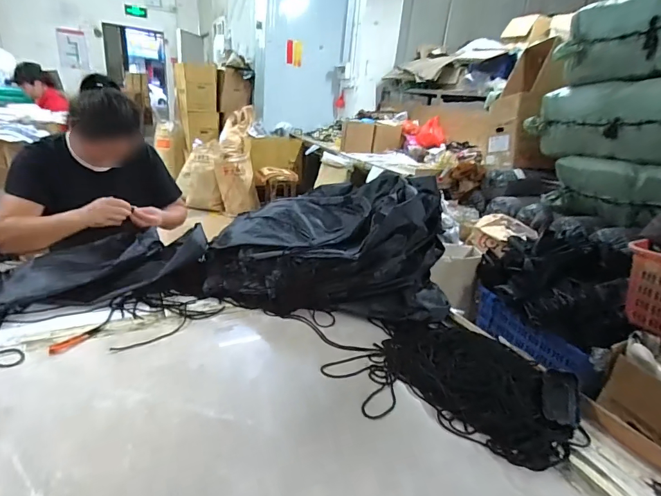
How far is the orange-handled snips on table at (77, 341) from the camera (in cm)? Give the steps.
Opposite edges: (48, 351), (100, 330)
Real span ≈ 11.2 cm
Span in the image = sqrt((100 - 48)^2 + (351 - 330)^2) = 56 px
Focal length ≈ 380 px
Distance = focal length * real span / span in the image = 380 * 11.2 / 56 = 76.0 cm
